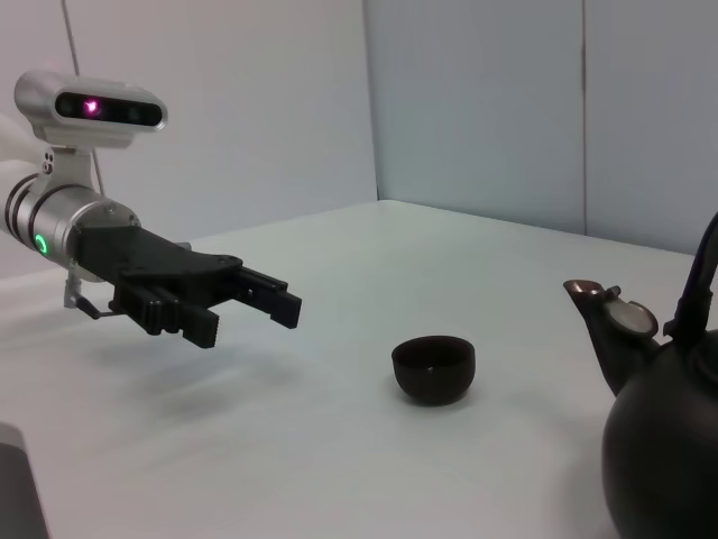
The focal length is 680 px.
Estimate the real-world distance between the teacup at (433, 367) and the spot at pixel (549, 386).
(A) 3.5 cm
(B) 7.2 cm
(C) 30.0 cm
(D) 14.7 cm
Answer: (B)
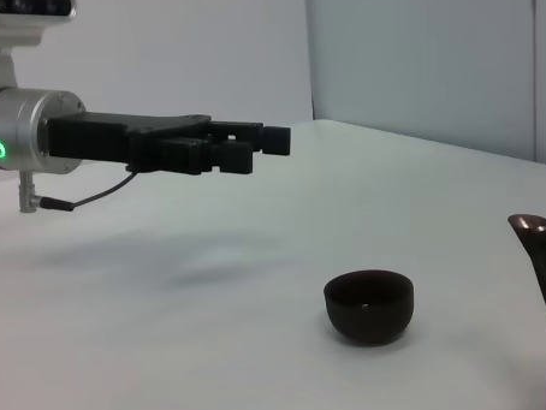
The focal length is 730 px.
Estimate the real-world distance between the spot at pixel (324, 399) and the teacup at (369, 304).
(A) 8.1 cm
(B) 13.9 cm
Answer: (A)
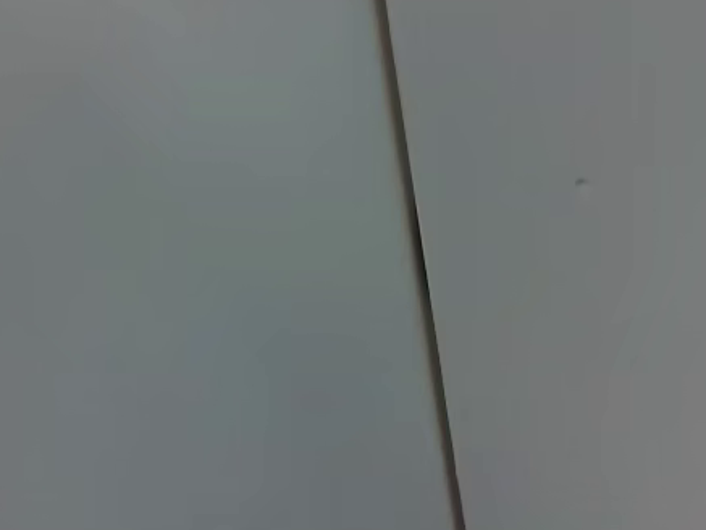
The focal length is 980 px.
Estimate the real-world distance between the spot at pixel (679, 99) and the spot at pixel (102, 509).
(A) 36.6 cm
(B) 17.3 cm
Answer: (A)
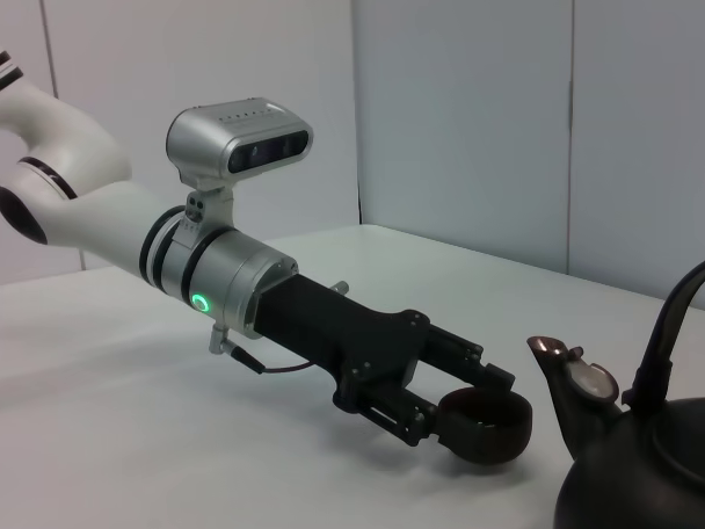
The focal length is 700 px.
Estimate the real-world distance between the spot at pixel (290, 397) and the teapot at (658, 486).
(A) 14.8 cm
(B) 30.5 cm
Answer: (B)
